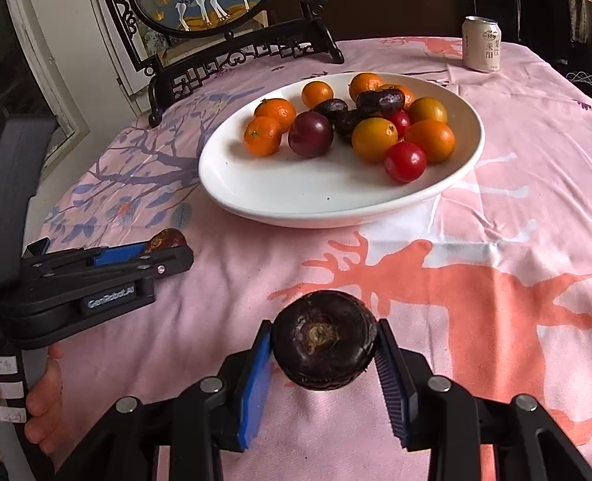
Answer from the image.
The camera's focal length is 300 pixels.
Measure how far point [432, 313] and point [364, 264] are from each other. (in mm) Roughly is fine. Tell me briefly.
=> Estimated: 54 millimeters.
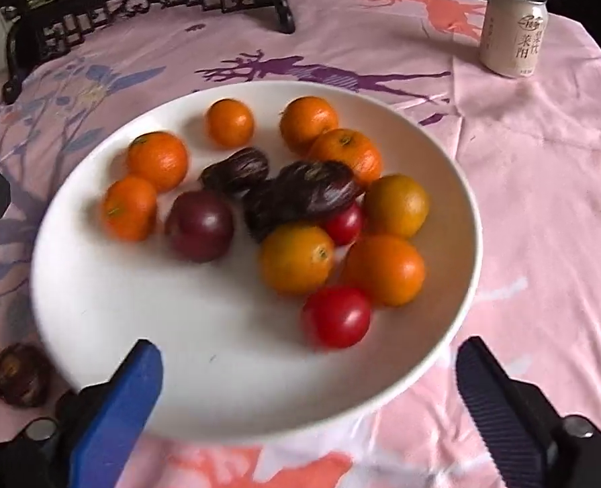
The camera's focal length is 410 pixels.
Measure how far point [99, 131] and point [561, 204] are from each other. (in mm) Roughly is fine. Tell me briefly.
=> Estimated: 381 millimeters.
